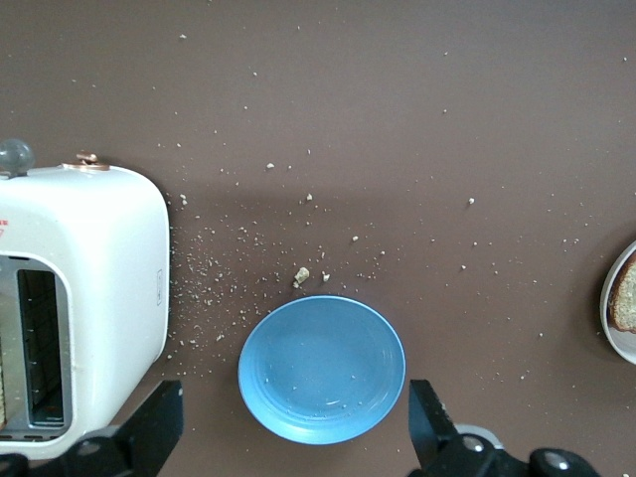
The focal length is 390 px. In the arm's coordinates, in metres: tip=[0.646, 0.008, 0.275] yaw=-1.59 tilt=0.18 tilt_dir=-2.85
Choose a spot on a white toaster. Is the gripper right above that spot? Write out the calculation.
White toaster: at (90, 288)
Where the gripper would land: (297, 233)
Offset right in the image: about -0.147 m
Offset up in the image: about 0.004 m
Image right, in the arm's axes = (cos(yaw), sin(yaw)) = (cos(-1.59), sin(-1.59)) = (-0.019, -1.000)
Image up, in the arm's axes = (-sin(yaw), cos(yaw)) = (1.000, -0.019)
Move = offset right * image right + offset up * image up = -0.147 * (-0.019, -1.000) + 0.004 * (1.000, -0.019) = (0.007, 0.147) m
New position = tip + move = (0.646, 0.008) + (0.007, 0.147) = (0.653, 0.155) m
Distance to move = sqrt(0.007^2 + 0.147^2) = 0.147 m
Lined up (within 0.02 m)? 0.147 >= 0.02, so no
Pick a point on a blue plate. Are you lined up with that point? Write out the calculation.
Blue plate: at (320, 369)
Where the gripper would land: (297, 233)
Offset right in the image: about 0.022 m
Offset up in the image: about -0.170 m
Image right, in the arm's axes = (cos(yaw), sin(yaw)) = (cos(-1.59), sin(-1.59)) = (-0.019, -1.000)
Image up, in the arm's axes = (-sin(yaw), cos(yaw)) = (1.000, -0.019)
Move = offset right * image right + offset up * image up = 0.022 * (-0.019, -1.000) + (-0.170) * (1.000, -0.019) = (-0.170, -0.019) m
New position = tip + move = (0.646, 0.008) + (-0.170, -0.019) = (0.476, -0.011) m
Distance to move = sqrt((-0.170)^2 + (-0.019)^2) = 0.171 m
Lined up (within 0.02 m)? 0.171 >= 0.02, so no
